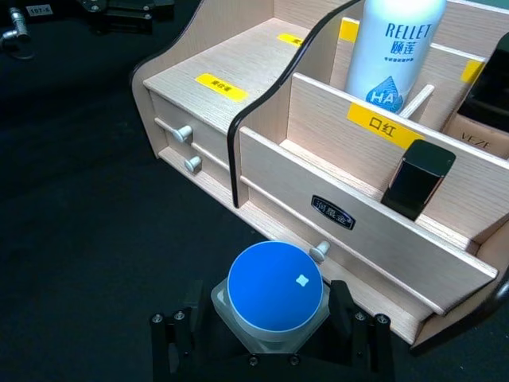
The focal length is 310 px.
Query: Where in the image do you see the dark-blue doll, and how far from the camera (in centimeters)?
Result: I can't tell, because I don't see any dark-blue doll.
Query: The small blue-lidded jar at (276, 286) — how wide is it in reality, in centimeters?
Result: That'd be about 6.0 cm.
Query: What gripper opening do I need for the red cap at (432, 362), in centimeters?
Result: I'd need a view that shows the red cap, and this one doesn't.
